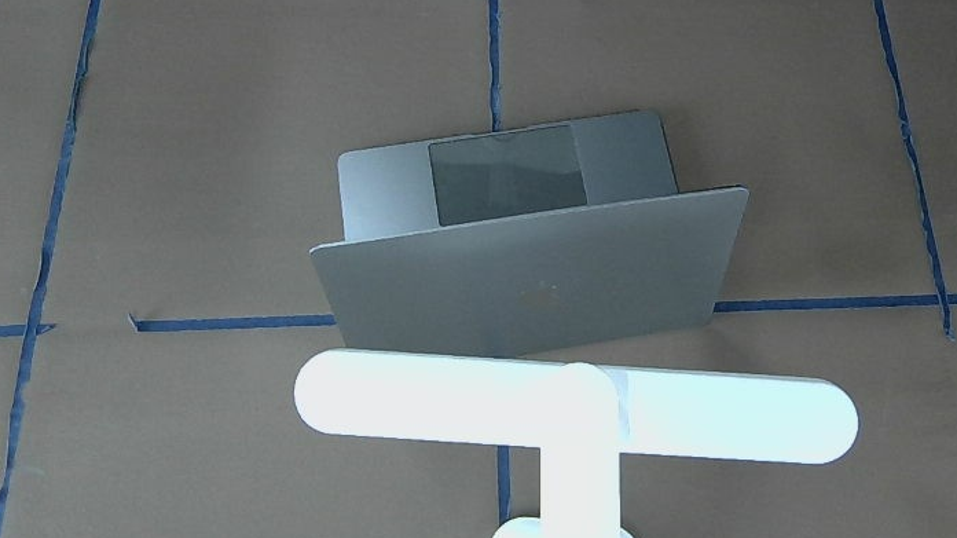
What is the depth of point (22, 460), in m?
0.771
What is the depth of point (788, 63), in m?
0.960
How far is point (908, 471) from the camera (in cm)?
79.3
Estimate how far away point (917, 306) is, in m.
0.855
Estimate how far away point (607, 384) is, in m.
0.461
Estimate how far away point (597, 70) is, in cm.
94.3
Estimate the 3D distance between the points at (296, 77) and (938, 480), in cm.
68.5
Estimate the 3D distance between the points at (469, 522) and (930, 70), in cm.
62.6
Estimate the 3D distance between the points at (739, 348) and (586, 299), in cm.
16.8
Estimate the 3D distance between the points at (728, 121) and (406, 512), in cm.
46.4
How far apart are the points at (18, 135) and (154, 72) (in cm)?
13.3
